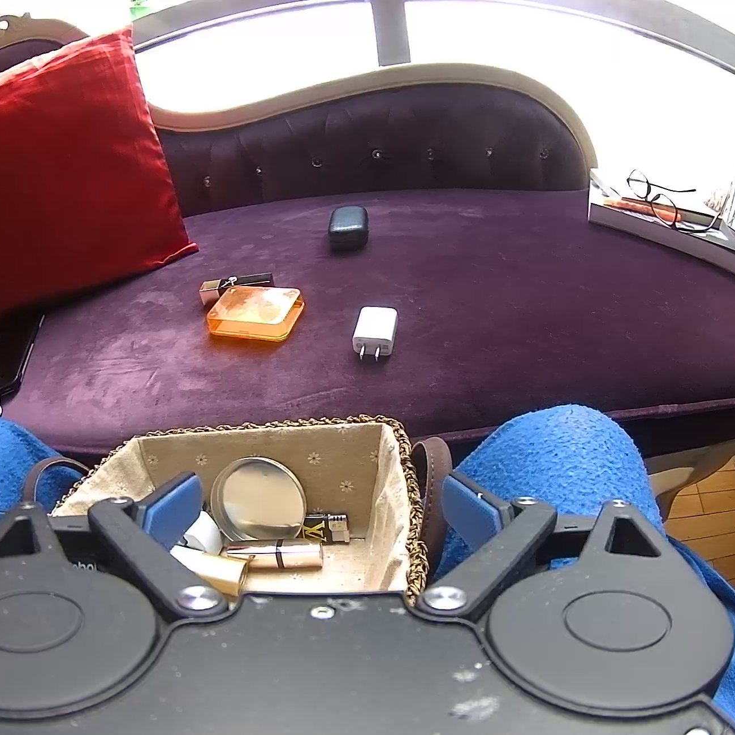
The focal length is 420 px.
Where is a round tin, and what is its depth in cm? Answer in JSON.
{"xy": [257, 501], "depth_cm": 30.5}
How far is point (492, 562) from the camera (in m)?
0.07
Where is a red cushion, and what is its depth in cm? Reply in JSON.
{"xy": [40, 192], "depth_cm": 42.0}
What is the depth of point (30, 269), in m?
0.46
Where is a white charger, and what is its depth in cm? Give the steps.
Pixel: (376, 325)
Opposite edges: (354, 330), (394, 335)
Apparent span = √((394 − 354)² + (335 − 330)²) = 40 px
Real span ≈ 3.3 cm
Depth = focal length × real span / apparent span = 420 × 3.3 / 40 = 34.6 cm
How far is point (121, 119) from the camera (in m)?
0.44
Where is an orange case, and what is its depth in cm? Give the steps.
Pixel: (248, 312)
Opposite edges: (210, 310), (299, 315)
Apparent span = √((299 − 210)² + (315 − 310)²) = 89 px
Real span ≈ 8.6 cm
Depth = focal length × real span / apparent span = 420 × 8.6 / 89 = 40.6 cm
